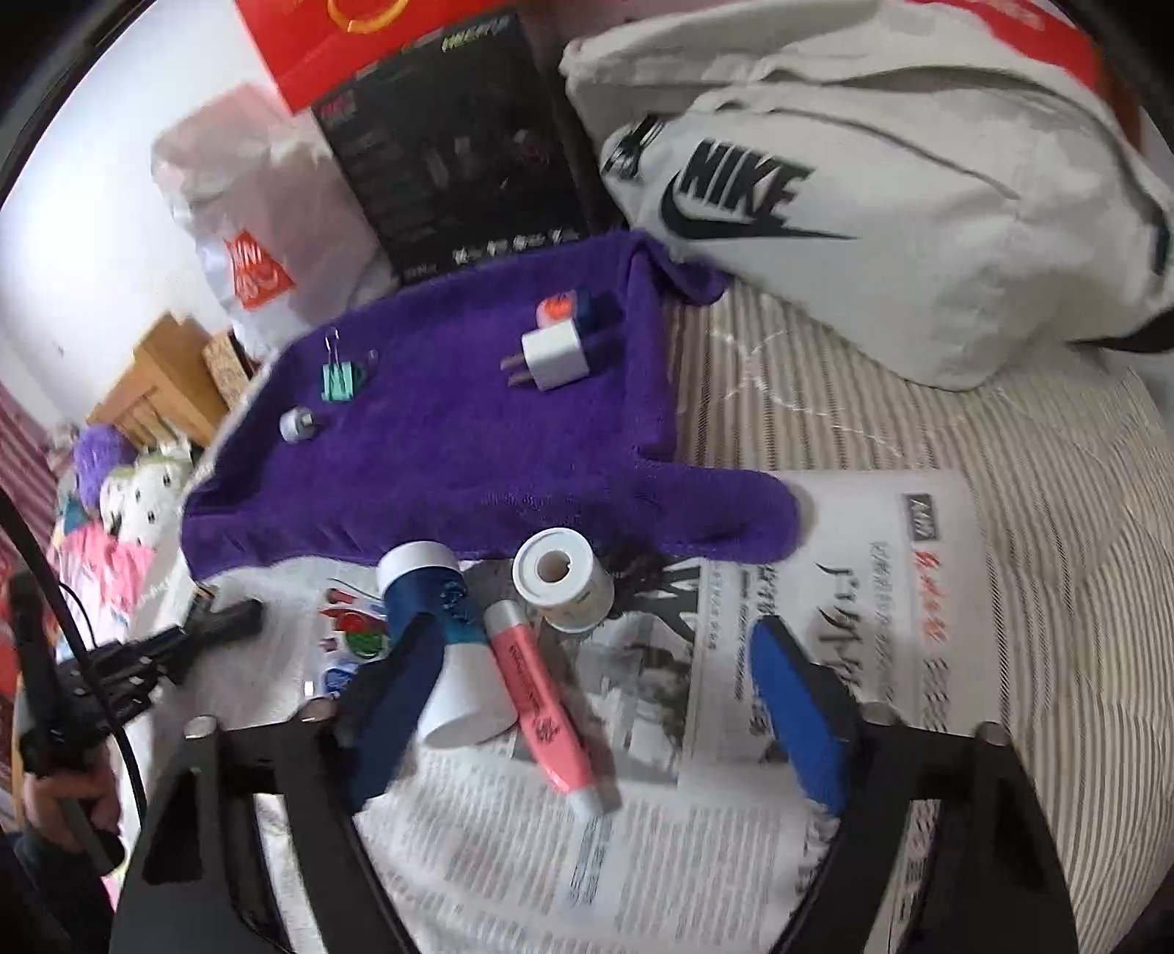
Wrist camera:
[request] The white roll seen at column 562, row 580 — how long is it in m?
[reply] 0.041m.
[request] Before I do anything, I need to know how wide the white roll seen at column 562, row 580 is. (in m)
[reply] 0.027m.
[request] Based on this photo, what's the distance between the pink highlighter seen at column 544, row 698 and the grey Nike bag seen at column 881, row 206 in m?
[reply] 0.237m.
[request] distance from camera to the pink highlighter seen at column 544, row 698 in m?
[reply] 0.141m.
